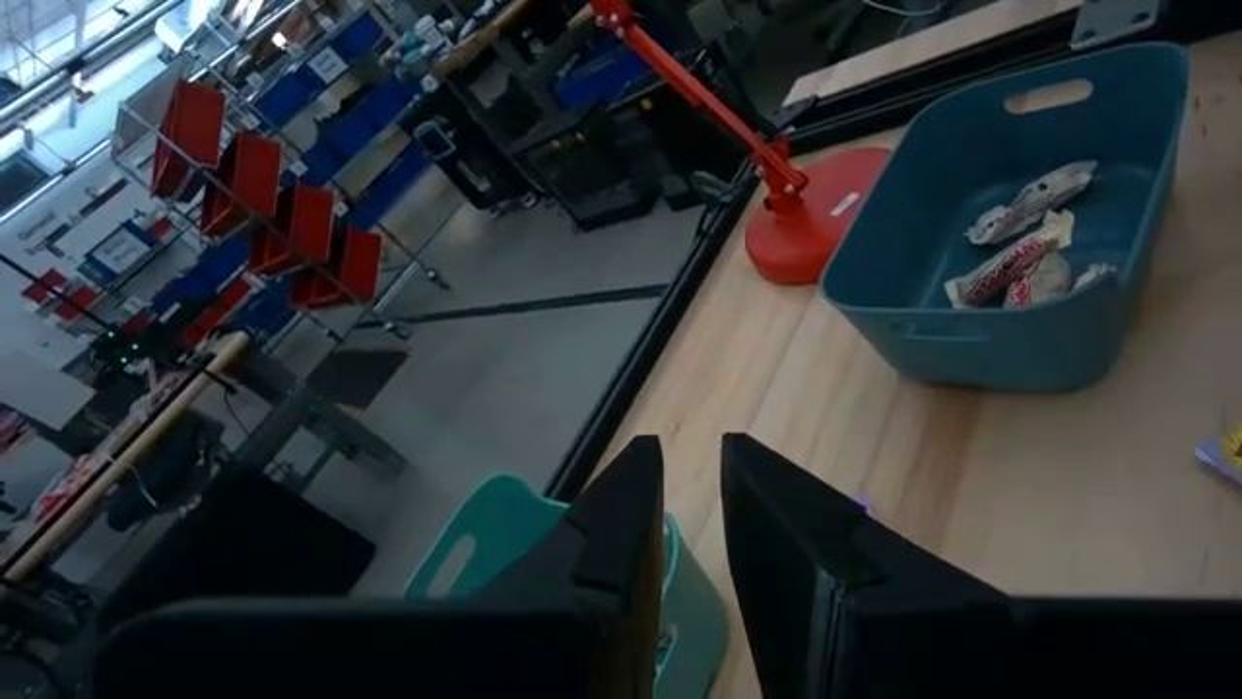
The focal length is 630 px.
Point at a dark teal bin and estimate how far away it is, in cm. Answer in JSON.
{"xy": [977, 148], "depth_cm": 42.7}
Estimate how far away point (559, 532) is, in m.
0.070
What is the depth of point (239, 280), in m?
4.417
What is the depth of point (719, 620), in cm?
33.3
